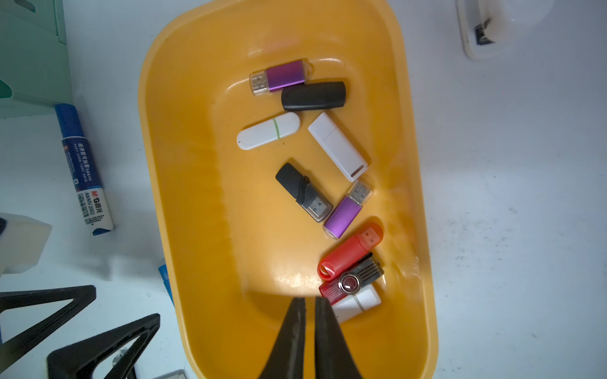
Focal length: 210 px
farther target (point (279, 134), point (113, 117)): point (113, 117)
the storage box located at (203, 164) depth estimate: 184 mm
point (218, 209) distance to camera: 194 mm
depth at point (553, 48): 149 mm
